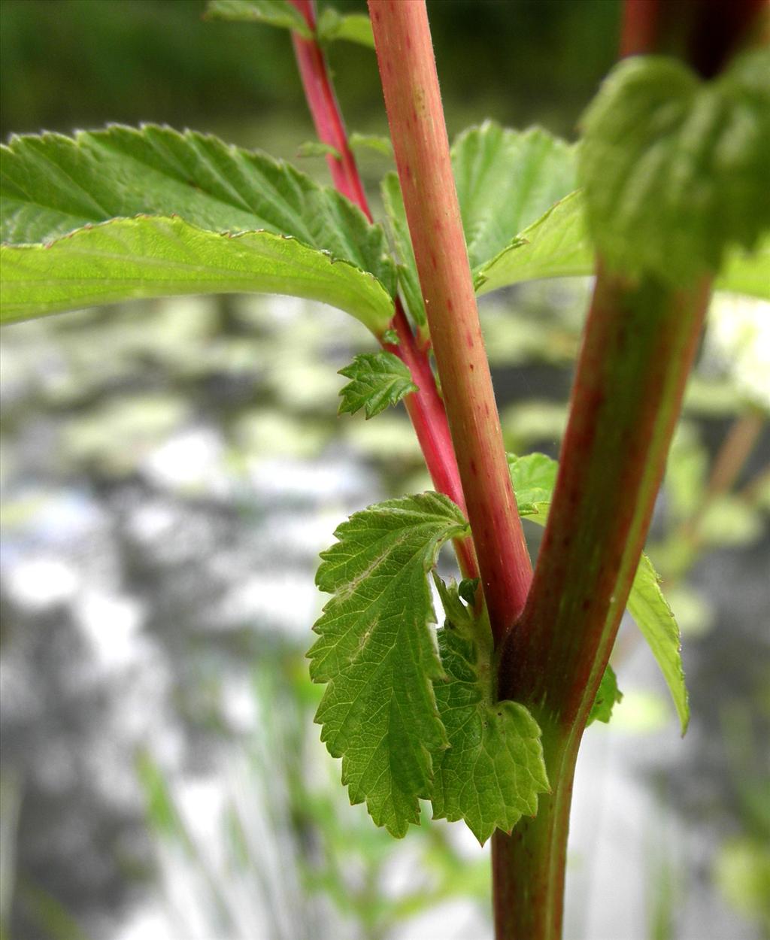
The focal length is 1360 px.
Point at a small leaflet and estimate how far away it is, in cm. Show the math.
Location: (383, 653)
Edge pixels: (380, 826), (389, 501)
Apparent span = √((389 - 380)² + (826 - 501)²) = 325 px
Physical span ≈ 2.4 cm
Distance from the camera = focal length · physical span / apparent span = 1360 · 2.4 / 325 = 10.0 cm
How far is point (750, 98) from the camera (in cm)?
7.1
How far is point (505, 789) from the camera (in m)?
0.09
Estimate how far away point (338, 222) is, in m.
0.12
